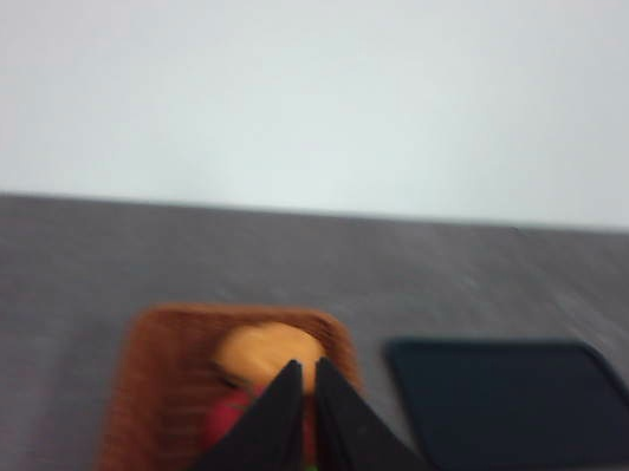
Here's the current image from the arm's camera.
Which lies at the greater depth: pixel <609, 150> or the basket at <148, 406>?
pixel <609, 150>
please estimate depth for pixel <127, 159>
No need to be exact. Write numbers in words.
seven hundred nine millimetres
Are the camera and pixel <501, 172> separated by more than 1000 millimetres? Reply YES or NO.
NO
